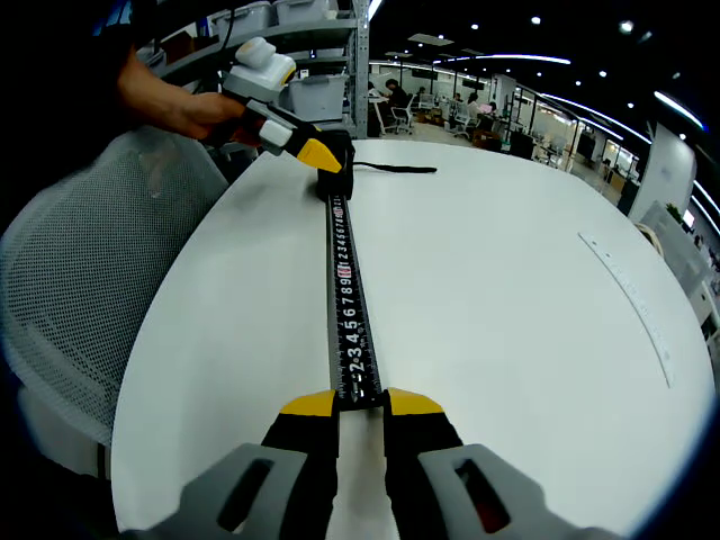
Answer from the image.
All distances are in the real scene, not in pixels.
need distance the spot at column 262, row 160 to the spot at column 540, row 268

The real-world distance between the spot at column 262, row 160 and the spot at column 540, row 268 is approximately 558 mm.

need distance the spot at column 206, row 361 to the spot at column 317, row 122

The real-world distance between the spot at column 206, row 361 and the spot at column 317, row 122 is approximately 1255 mm.

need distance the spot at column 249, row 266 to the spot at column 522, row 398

The real-world distance between the spot at column 249, row 266 and the spot at column 522, row 398 is approximately 246 mm.

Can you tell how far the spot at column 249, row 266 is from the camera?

The distance between the camera and the spot at column 249, row 266 comes out to 203 mm.

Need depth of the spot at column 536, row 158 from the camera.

The distance between the camera and the spot at column 536, row 158 comes out to 3711 mm.

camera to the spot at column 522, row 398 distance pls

The distance from the camera to the spot at column 522, row 398 is 116 mm.

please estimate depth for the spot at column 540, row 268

The image puts the spot at column 540, row 268 at a depth of 208 mm.

